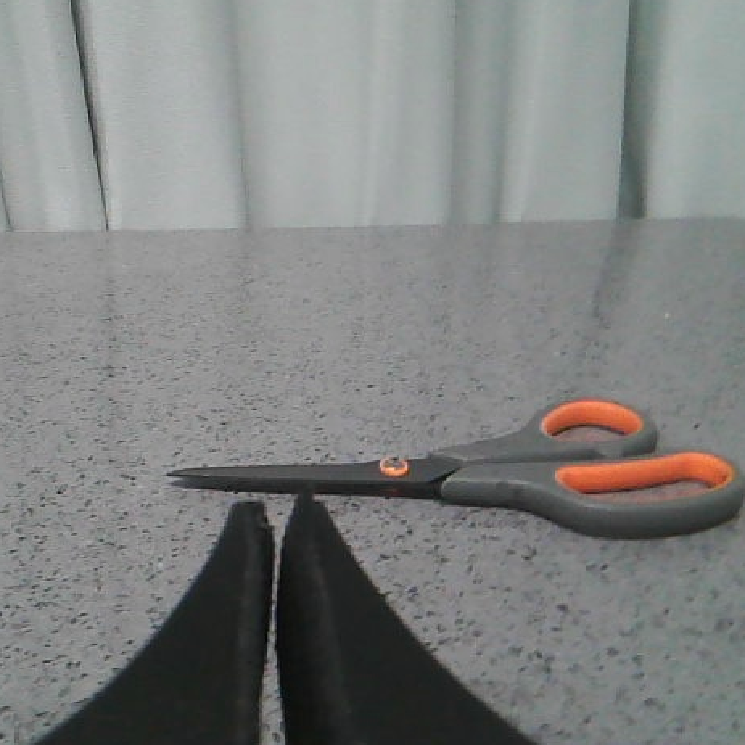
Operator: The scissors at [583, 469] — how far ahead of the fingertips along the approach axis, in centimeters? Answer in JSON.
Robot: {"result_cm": 14.9}
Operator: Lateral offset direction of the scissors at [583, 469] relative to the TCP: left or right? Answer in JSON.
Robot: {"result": "right"}
